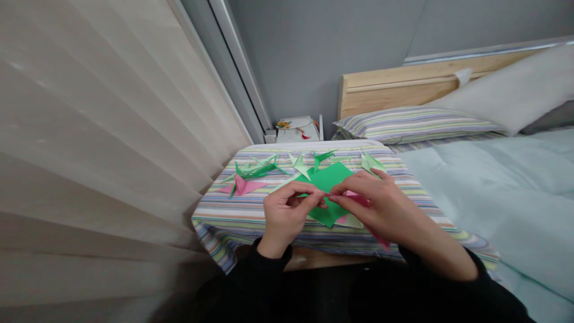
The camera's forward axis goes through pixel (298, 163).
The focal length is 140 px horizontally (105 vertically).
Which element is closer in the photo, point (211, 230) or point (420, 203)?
point (420, 203)

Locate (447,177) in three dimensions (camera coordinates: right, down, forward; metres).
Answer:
(0.428, 0.053, 0.408)

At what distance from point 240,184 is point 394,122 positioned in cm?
78.2

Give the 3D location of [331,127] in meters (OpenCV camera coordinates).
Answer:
(0.297, -0.418, 1.264)

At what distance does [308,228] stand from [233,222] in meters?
0.15

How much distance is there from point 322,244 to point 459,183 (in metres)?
0.42

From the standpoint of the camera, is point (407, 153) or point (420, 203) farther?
point (407, 153)

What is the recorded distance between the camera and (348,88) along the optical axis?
0.90 m

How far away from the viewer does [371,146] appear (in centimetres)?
45.4

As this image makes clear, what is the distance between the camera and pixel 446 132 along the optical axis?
0.70m

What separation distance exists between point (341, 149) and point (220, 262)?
0.48 metres

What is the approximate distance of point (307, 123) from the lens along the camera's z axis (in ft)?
3.12

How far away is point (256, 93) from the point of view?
756 millimetres

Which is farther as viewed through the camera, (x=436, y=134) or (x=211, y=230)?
(x=436, y=134)

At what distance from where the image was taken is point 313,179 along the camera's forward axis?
349 millimetres

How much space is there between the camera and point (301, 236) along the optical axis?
0.29 m

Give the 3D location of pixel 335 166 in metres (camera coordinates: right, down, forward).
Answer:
(0.099, 0.012, 0.370)

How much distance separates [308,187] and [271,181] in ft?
0.57

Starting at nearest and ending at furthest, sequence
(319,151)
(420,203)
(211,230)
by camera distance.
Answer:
(420,203)
(211,230)
(319,151)

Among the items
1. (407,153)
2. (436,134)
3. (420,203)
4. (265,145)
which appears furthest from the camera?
(436,134)

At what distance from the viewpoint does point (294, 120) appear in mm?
1038

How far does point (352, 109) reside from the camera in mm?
1001

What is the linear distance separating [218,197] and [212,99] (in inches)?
16.27
